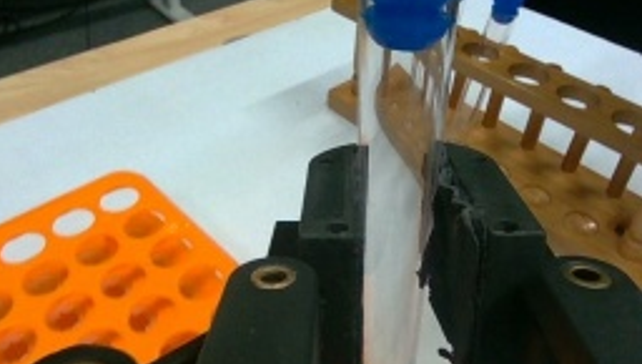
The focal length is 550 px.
Identify whichever of pixel 99,76 and the blue-capped test tube near 405,161 lies farther from the camera.
pixel 99,76
Please compute the straight-line distance between pixel 114,28 and pixel 56,302. In centimeters, please. No need to be exact.
179 centimeters
Would pixel 487,187 be more than 20 centimeters from the camera in this shot? (Y/N)
N
is pixel 56,302 closer than 40 centimeters to the camera
(Y/N)
Y
How far into the scene is pixel 262,269, counting from the camera, in centimeters? No need to be exact.
7 centimeters
Depth to pixel 327,114, please. In centimeters, please. No need to be exact.
40 centimeters
